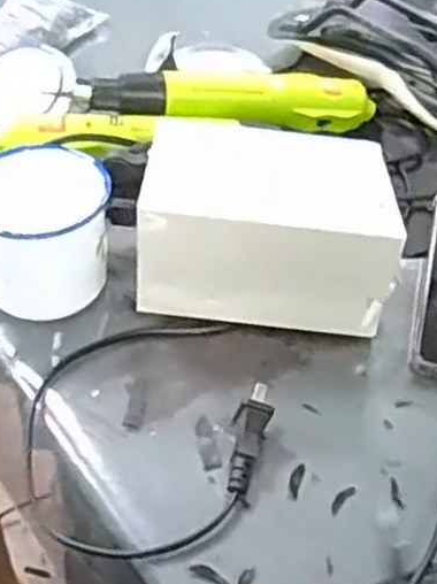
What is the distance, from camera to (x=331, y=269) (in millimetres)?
516

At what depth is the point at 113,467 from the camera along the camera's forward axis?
48.6 cm

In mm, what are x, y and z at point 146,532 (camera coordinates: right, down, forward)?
(-39, 131, 467)

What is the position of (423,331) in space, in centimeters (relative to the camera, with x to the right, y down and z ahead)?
(13.5, 2.6, 55.3)

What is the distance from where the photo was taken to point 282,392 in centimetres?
52.3

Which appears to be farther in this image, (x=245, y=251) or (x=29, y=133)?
(x=29, y=133)

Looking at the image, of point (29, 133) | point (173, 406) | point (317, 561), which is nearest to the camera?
point (317, 561)

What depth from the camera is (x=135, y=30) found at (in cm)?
81.6

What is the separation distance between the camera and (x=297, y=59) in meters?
0.80

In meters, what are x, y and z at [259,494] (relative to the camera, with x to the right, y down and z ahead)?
(0.023, 0.113, 0.472)

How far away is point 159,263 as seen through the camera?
520 millimetres

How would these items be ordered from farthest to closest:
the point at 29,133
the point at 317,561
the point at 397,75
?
the point at 397,75
the point at 29,133
the point at 317,561

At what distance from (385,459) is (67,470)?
0.606 feet

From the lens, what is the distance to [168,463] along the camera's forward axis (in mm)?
485

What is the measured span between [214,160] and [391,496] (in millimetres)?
227

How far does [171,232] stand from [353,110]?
25.4 cm

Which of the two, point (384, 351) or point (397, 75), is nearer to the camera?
point (384, 351)

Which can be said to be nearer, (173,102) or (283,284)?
(283,284)

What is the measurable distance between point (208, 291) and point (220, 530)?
0.495 ft

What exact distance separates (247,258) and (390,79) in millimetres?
286

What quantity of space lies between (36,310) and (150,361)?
81 millimetres

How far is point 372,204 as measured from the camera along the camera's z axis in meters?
0.50

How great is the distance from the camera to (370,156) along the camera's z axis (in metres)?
0.54
